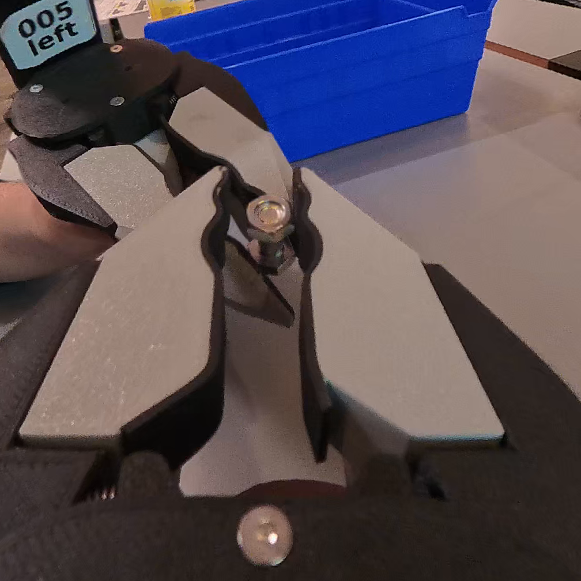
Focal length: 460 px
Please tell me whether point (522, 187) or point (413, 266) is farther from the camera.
point (522, 187)
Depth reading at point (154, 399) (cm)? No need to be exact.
7
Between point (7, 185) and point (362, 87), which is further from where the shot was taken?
point (362, 87)
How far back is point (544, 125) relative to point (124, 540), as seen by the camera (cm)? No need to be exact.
34
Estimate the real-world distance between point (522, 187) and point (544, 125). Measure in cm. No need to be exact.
10
